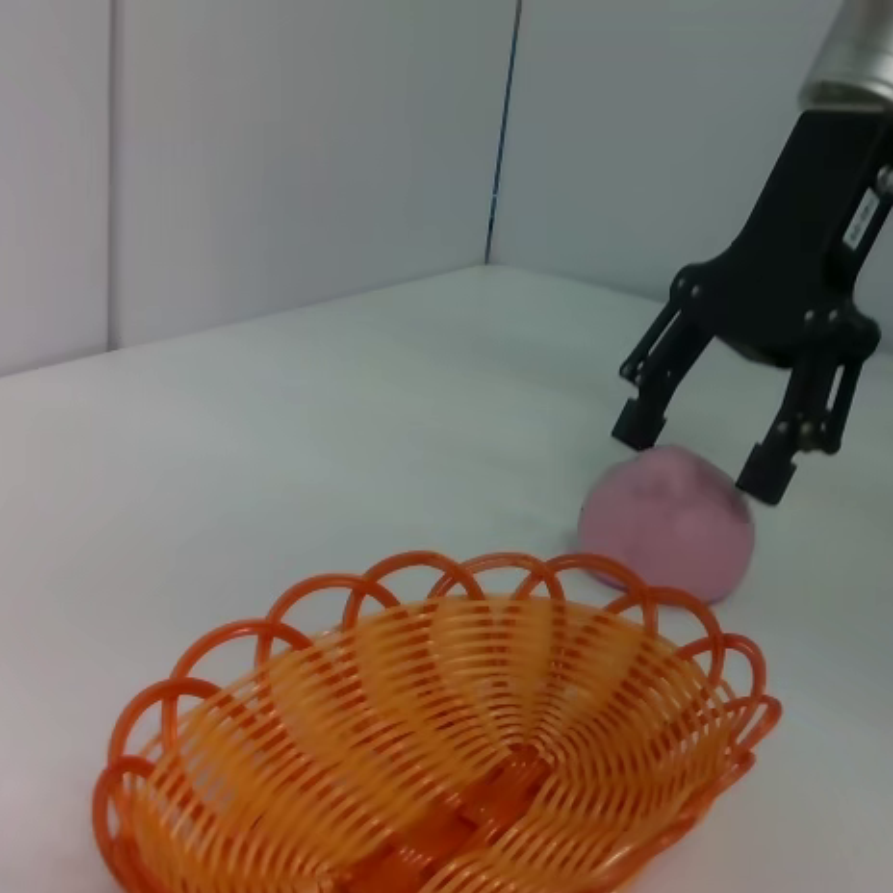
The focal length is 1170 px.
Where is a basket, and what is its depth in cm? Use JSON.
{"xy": [472, 755], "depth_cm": 29.9}
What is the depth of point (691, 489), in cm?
39.7
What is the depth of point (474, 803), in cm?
28.4
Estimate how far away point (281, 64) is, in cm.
62.7
